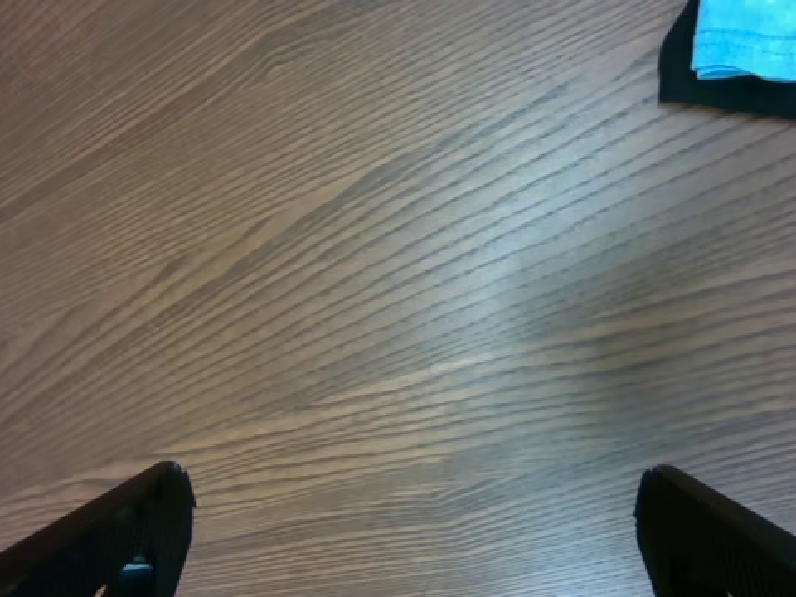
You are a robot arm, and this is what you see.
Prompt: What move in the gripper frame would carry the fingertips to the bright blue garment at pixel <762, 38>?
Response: 14.8 cm to the right, 7.7 cm up, 18.2 cm forward

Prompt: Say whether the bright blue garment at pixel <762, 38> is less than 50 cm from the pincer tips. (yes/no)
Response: yes

